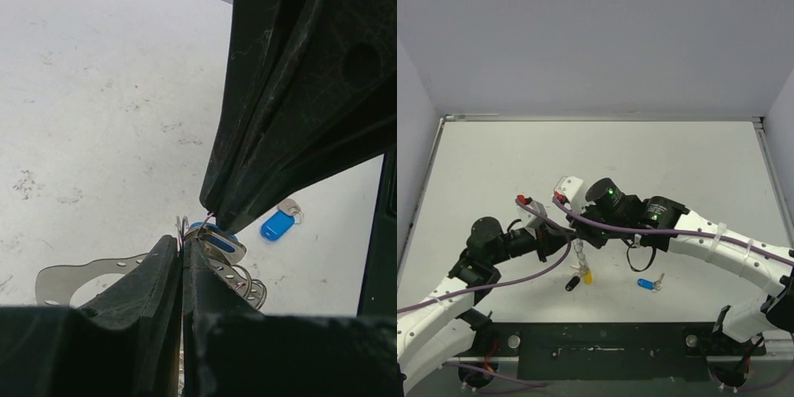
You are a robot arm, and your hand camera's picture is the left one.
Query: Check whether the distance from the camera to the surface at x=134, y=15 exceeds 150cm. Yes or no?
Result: No.
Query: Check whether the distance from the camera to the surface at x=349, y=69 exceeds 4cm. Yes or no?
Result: Yes.
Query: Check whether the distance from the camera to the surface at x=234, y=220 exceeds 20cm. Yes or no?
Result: No.
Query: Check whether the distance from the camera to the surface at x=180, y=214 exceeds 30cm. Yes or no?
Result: Yes.
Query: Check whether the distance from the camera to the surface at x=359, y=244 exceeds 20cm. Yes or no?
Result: Yes.
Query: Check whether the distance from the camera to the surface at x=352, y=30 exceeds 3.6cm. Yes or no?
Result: Yes.
